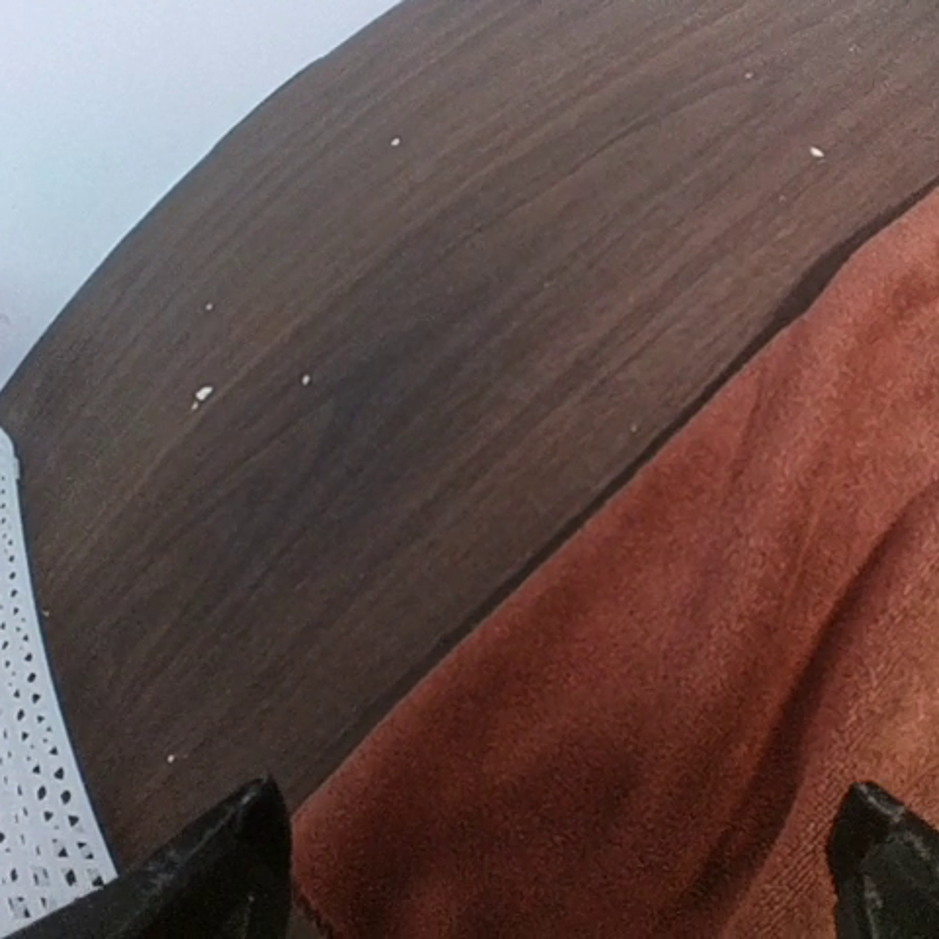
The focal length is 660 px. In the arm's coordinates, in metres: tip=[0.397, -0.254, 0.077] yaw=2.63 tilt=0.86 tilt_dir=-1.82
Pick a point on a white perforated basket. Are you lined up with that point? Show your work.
White perforated basket: at (24, 822)
Spot straight below the gripper: (625, 804)
Offset right in the image ≈ -0.180 m
Offset up in the image ≈ -0.031 m
Image right, in the arm's axes = (cos(yaw), sin(yaw)) = (cos(2.63), sin(2.63)) = (-0.872, 0.490)
Image up, in the arm's axes = (-sin(yaw), cos(yaw)) = (-0.490, -0.872)
Move = offset right * image right + offset up * image up = -0.180 * (-0.872, 0.490) + (-0.031) * (-0.490, -0.872) = (0.172, -0.061) m
Target = tip + move = (0.397, -0.254) + (0.172, -0.061) = (0.569, -0.315) m
Distance to move = sqrt(0.172^2 + (-0.061)^2) = 0.182 m
Lined up (within 0.02 m)? 0.182 >= 0.02, so no
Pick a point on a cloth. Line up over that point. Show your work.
Cloth: at (881, 572)
Spot straight below the gripper: (625, 804)
Offset right in the image ≈ 0.063 m
Offset up in the image ≈ 0.050 m
Image right, in the arm's axes = (cos(yaw), sin(yaw)) = (cos(2.63), sin(2.63)) = (-0.872, 0.490)
Image up, in the arm's axes = (-sin(yaw), cos(yaw)) = (-0.490, -0.872)
Move = offset right * image right + offset up * image up = 0.063 * (-0.872, 0.490) + 0.050 * (-0.490, -0.872) = (-0.079, -0.013) m
Target = tip + move = (0.397, -0.254) + (-0.079, -0.013) = (0.318, -0.267) m
Distance to move = sqrt((-0.079)^2 + (-0.013)^2) = 0.080 m
Already lined up (within 0.02 m)? 0.080 >= 0.02, so no
